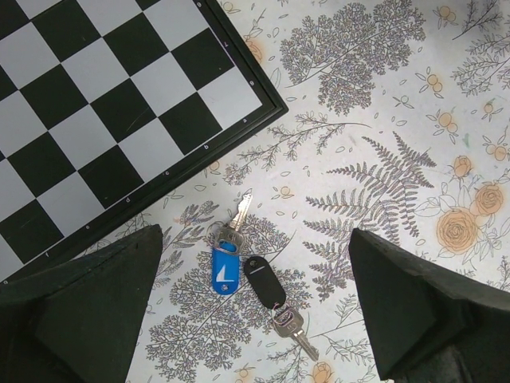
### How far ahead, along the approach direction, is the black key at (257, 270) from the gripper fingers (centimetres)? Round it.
5 centimetres.

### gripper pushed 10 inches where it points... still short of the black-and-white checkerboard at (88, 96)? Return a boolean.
False

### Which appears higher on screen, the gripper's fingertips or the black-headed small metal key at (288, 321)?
The gripper's fingertips.

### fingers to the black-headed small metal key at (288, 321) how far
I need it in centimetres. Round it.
17 centimetres.

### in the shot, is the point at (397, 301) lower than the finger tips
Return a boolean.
True.

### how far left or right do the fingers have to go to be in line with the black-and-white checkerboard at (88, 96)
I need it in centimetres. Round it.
Left: 12 centimetres.

